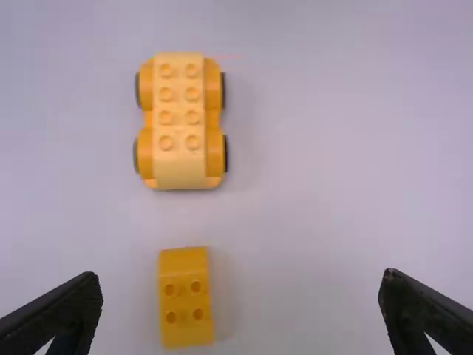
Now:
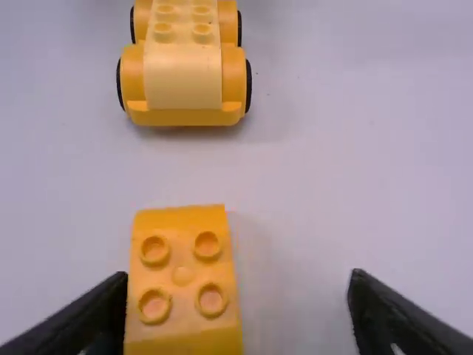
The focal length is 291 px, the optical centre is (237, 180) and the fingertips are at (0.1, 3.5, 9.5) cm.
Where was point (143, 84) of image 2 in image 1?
[153, 170]
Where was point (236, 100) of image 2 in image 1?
[216, 176]
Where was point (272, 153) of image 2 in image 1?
[243, 201]
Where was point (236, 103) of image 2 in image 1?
[215, 178]
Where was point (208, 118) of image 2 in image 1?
[197, 184]
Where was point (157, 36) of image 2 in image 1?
[161, 147]
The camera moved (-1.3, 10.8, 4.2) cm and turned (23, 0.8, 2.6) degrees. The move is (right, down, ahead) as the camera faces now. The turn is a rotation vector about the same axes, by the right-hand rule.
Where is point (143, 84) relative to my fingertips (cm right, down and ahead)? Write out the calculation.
Match in image 1: (153, 170)
Lens distortion: small
Without the rotation = (153, 170) rotated by (-23, -0.8, -2.6) degrees = (145, 296)
Shift in y = 296 - 84 = 212 px
Pixels from centre = 296 - 180 = 116 px
Depth = (focal length * move down - pixels from centre * move ahead) / shift = (291 * 10.8 - 116 * 4.2) / 212 = (3142.8 - 487.2) / 212 = 2655.6 / 212 = 12.5 cm
Right of the camera = (x - centre x) * depth / focal length = (143 - 237) * 12.5 / 291 = -4.0 cm
Down from the camera = (y - centre y) * depth / focal length = (84 - 180) * 12.5 / 291 = -4.1 cm
From the fingertips = (right, down, depth) - fingertips = (-4.0, -4.1, 12.5) - (0.1, 3.5, 9.5) = (-4.1, -7.6, 3.0) cm
Would closing now pinch that exact spot? no
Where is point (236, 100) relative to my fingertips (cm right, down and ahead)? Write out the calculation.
Match in image 1: (216, 176)
Lens distortion: small
Without the rotation = (216, 176) rotated by (-23, -0.8, -2.6) degrees = (213, 300)
Shift in y = 300 - 100 = 200 px
Pixels from centre = 300 - 180 = 120 px
Depth = (focal length * move down - pixels from centre * move ahead) / shift = (291 * 10.8 - 120 * 4.2) / 200 = (3142.8 - 504) / 200 = 2638.8 / 200 = 13.2 cm
Right of the camera = (x - centre x) * depth / focal length = (236 - 237) * 13.2 / 291 = 0.0 cm
Down from the camera = (y - centre y) * depth / focal length = (100 - 180) * 13.2 / 291 = -3.6 cm
From the fingertips = (right, down, depth) - fingertips = (0.0, -3.6, 13.2) - (0.1, 3.5, 9.5) = (-0.1, -7.1, 3.7) cm
Would closing now pinch that exact spot? no
